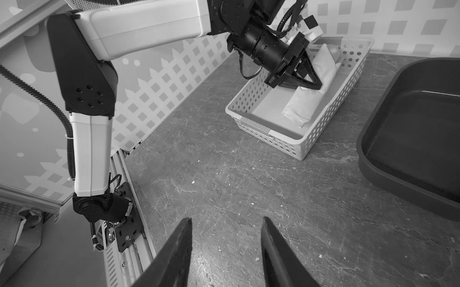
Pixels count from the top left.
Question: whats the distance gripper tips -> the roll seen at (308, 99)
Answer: I estimate 0.333 metres.

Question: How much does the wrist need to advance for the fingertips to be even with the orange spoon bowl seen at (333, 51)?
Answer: Close to 0.333 metres.

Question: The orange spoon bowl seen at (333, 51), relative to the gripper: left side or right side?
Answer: Right, judging by the image.

